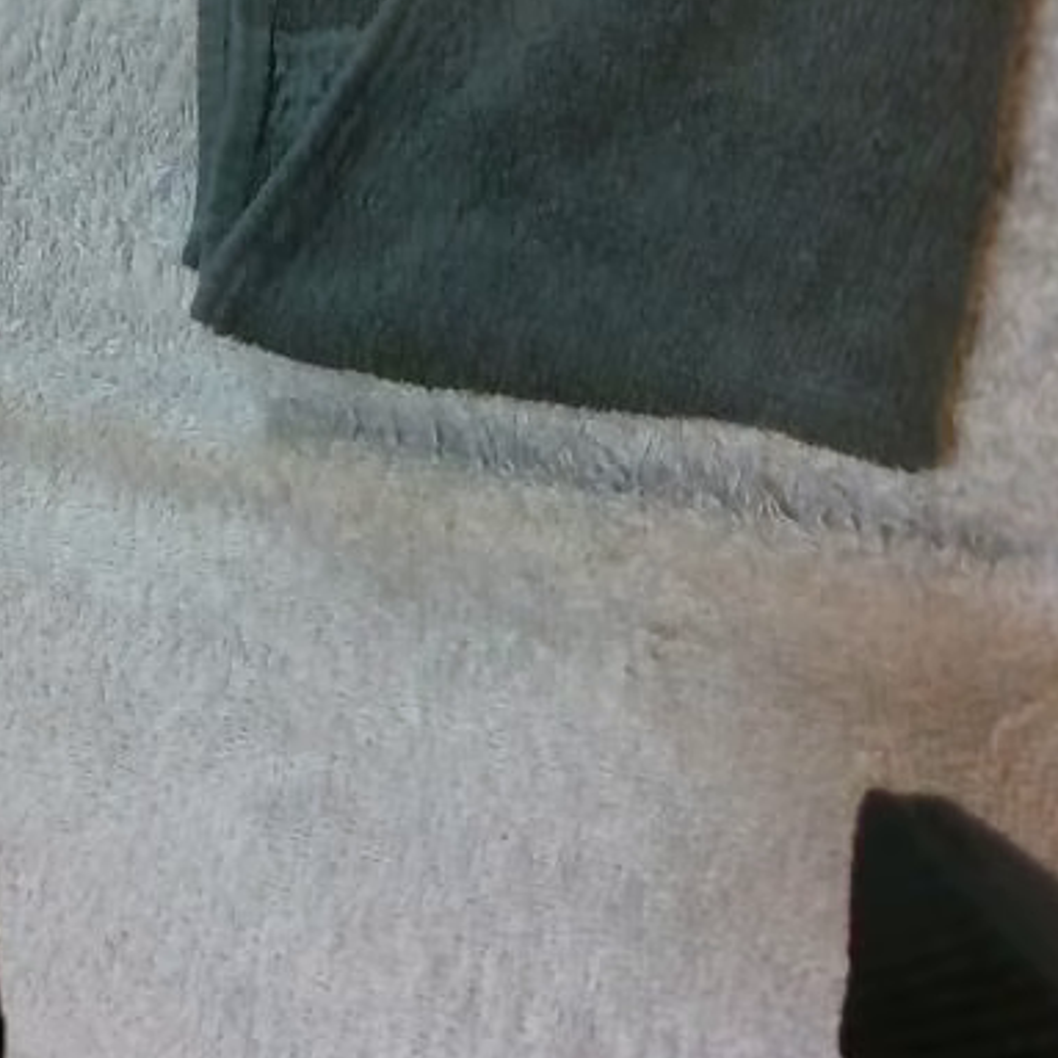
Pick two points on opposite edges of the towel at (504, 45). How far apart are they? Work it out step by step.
Actual size ≈ 16.6 cm
Edge pixels: (200, 2), (998, 116)
Size in the image = √((998 - 200)² + (116 - 2)²) = 806 px
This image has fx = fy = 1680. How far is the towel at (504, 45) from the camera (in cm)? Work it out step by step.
Distance from the camera = focal length × actual size / size in the image = 1680 × 16.6 / 806 = 34.6 cm
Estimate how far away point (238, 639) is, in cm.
35.6
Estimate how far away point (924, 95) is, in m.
0.306
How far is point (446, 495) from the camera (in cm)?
33.9
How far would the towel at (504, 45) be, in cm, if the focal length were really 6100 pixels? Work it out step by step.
Distance from the camera = focal length × actual size / size in the image = 6100 × 16.6 / 806 = 125.6 cm
